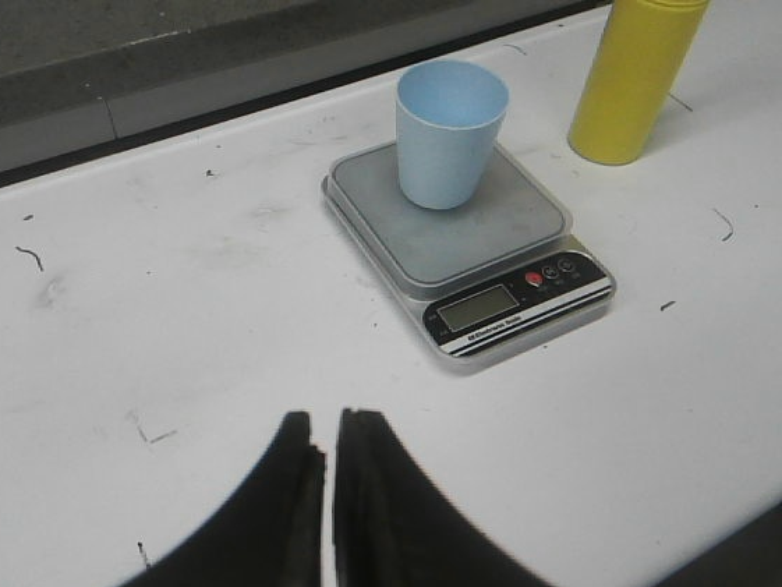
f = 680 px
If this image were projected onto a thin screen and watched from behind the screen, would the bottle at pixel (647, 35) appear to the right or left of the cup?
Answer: left
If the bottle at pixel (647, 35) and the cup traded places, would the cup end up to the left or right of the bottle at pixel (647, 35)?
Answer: right
